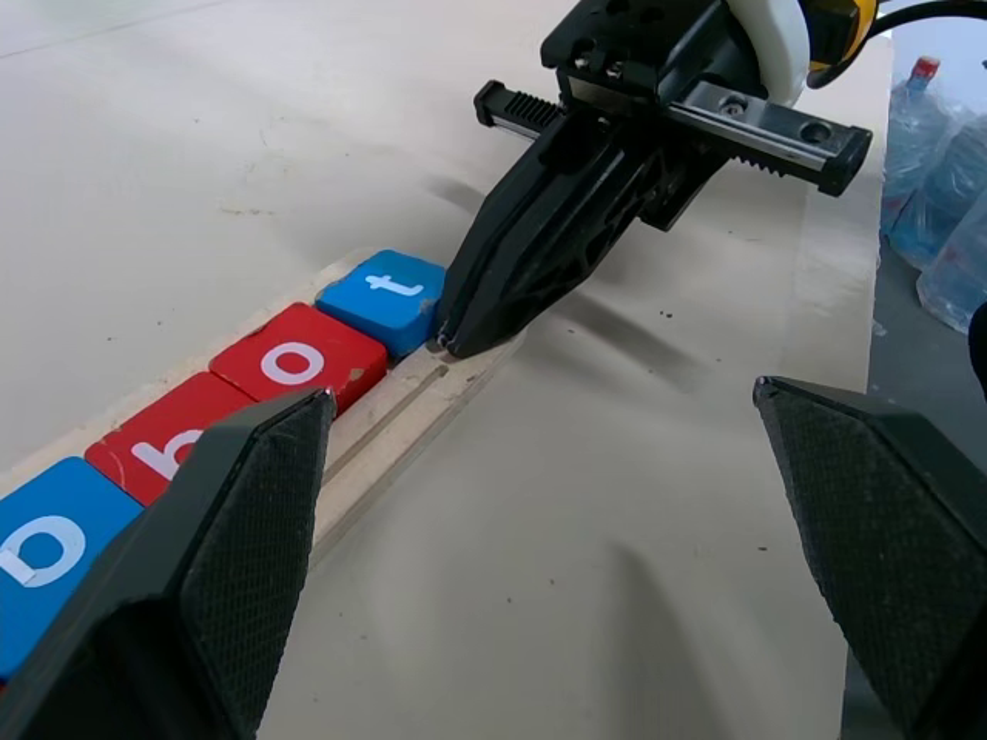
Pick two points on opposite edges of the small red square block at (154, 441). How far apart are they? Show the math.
Physical span ~ 3.2 cm
Edges: (115, 481), (218, 378)
Span in the image = sqrt((218 - 115)**2 + (481 - 378)**2) = 146 px
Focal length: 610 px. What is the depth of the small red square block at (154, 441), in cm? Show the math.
Distance = focal length * physical span / span in the image = 610 * 3.2 / 146 = 13.4 cm
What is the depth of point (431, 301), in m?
0.166
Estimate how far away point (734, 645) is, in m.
0.123
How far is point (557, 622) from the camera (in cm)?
12.3
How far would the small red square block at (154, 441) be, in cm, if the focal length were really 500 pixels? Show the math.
Distance = focal length * physical span / span in the image = 500 * 3.2 / 146 = 11.0 cm
